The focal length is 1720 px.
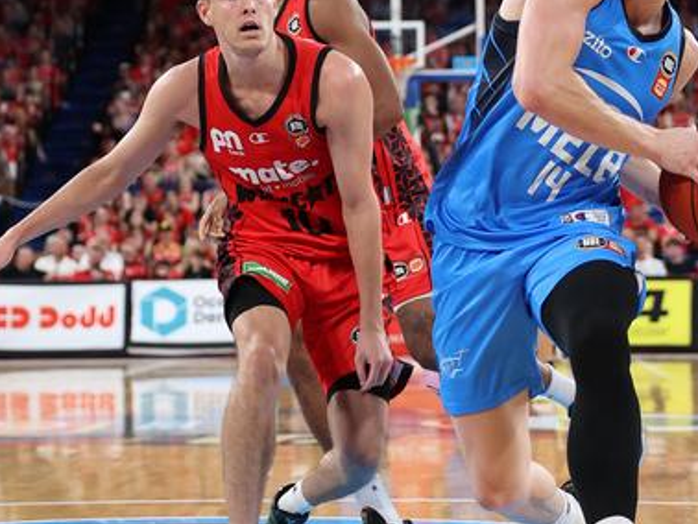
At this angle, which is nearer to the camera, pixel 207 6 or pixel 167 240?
pixel 207 6

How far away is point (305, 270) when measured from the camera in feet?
16.6

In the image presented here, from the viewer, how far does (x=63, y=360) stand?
55.9ft

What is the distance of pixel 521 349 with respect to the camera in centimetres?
416

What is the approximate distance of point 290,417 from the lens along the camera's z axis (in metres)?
10.7

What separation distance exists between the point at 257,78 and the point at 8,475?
3789mm

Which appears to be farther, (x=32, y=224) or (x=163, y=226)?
(x=163, y=226)

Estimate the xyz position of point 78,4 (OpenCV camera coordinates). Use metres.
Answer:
(-3.79, -3.61, 24.13)

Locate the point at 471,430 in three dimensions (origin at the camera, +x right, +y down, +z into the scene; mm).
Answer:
(308, 424, 4298)

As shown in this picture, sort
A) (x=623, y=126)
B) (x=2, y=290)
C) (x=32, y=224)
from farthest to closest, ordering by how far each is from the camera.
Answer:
1. (x=2, y=290)
2. (x=32, y=224)
3. (x=623, y=126)

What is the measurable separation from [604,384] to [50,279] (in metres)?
14.1

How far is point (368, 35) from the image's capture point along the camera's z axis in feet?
18.6

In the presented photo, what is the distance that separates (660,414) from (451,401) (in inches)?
272

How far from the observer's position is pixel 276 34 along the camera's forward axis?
5.00m

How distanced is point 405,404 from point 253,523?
7.15 meters

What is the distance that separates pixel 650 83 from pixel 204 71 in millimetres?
1385

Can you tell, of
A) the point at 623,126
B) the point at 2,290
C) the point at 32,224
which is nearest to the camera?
the point at 623,126

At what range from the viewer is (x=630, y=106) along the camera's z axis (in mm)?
4179

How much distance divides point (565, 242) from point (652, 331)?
525 inches

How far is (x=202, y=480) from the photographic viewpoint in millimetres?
7782

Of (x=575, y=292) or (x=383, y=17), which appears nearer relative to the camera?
(x=575, y=292)

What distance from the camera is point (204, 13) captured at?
195 inches

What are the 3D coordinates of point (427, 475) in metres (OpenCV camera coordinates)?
(0.36, 0.98, 7.89)
